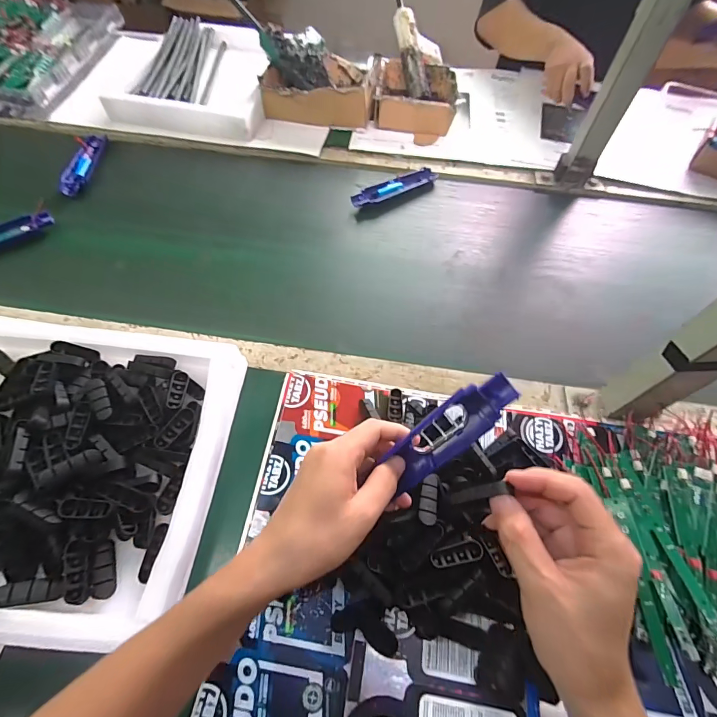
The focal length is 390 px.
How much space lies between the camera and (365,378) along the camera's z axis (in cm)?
47.9

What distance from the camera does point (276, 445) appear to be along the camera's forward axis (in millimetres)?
419

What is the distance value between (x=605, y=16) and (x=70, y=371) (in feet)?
3.583

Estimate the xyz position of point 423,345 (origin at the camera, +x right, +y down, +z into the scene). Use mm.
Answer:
(93, -19, 549)

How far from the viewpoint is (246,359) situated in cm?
48.4

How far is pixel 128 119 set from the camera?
0.749 meters

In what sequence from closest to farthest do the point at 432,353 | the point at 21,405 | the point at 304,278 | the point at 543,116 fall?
1. the point at 21,405
2. the point at 432,353
3. the point at 304,278
4. the point at 543,116

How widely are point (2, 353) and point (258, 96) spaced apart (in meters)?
0.620

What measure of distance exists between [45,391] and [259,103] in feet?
2.112

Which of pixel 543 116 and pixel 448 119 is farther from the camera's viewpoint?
pixel 543 116

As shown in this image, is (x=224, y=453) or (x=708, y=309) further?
(x=224, y=453)

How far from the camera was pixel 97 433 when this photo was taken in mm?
382

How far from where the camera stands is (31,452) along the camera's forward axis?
365 millimetres

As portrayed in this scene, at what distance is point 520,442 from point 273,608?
0.968 feet

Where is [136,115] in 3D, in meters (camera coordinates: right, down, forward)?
(-0.430, -0.469, 0.747)

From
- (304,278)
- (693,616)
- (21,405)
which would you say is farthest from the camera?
(304,278)

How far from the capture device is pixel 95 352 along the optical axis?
451 millimetres

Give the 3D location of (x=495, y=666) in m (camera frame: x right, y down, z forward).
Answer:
(0.114, 0.256, 0.321)

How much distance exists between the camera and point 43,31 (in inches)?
36.46

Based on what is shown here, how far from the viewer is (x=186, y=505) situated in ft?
1.169

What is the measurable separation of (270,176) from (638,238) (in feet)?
2.156

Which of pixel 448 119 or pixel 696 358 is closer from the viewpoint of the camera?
pixel 696 358

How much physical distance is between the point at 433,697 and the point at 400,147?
31.84 inches
